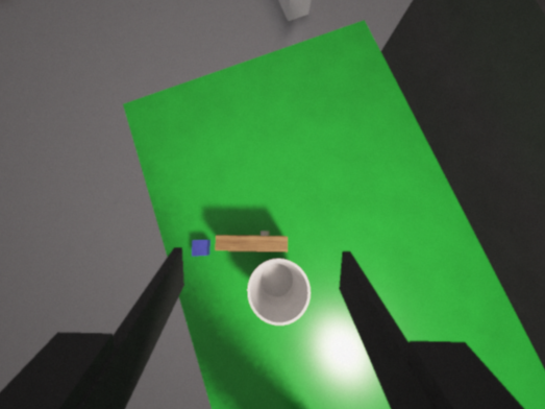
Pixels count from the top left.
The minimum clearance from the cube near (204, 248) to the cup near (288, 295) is 0.095 meters.
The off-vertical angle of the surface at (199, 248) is 90°.
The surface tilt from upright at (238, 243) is 90°.
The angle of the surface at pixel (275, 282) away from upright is 90°.
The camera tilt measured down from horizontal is 84°.
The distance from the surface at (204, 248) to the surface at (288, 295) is 0.167 meters.
